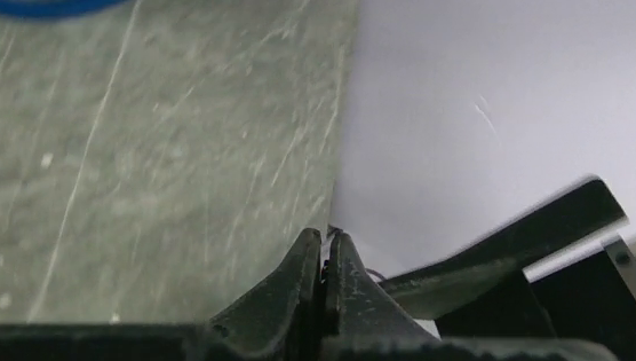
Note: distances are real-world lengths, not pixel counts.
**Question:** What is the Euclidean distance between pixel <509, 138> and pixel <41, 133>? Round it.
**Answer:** I get 59 centimeters.

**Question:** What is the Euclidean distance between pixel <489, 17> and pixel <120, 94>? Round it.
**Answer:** I get 53 centimeters.

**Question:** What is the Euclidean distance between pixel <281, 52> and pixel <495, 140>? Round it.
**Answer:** I get 35 centimeters.

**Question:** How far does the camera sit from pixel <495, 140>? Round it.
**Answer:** Somewhere near 71 centimeters.

